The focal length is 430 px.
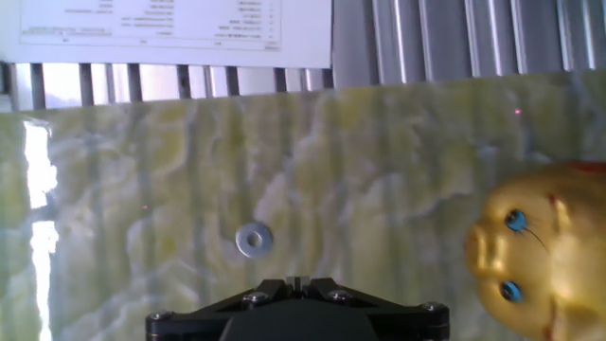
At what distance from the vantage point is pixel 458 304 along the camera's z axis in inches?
13.93

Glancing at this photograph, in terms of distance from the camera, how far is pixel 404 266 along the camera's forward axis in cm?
35.4

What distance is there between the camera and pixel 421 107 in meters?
0.36

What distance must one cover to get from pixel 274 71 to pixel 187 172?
11.1cm

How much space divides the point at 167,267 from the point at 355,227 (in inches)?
6.22

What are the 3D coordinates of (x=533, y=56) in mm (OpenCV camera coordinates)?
(191, -92, 361)

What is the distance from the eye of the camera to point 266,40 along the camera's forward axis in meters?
0.36

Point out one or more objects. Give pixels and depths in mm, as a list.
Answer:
- piggy bank (543,248): 257 mm

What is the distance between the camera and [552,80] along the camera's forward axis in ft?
1.18

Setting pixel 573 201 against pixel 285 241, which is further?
pixel 285 241

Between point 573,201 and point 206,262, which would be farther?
point 206,262

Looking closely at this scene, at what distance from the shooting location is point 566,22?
36.3cm

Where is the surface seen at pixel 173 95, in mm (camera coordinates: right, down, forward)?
(-110, -59, 356)

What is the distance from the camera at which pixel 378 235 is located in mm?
354

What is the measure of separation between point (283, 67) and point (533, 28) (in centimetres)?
21.3

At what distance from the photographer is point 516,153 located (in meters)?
0.36

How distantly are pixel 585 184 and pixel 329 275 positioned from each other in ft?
0.63
